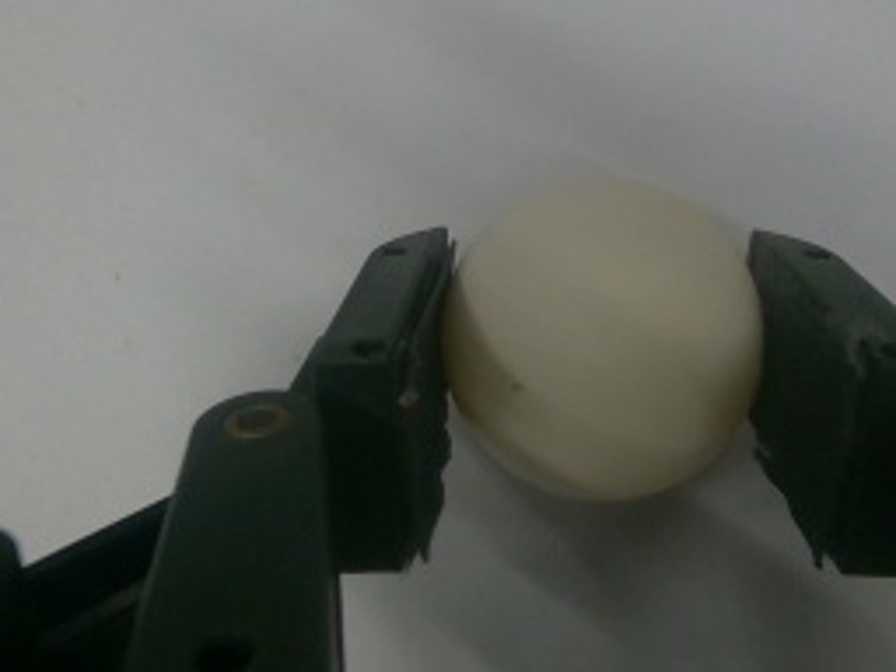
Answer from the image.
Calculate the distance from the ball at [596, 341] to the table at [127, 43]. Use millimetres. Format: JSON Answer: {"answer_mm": 104}
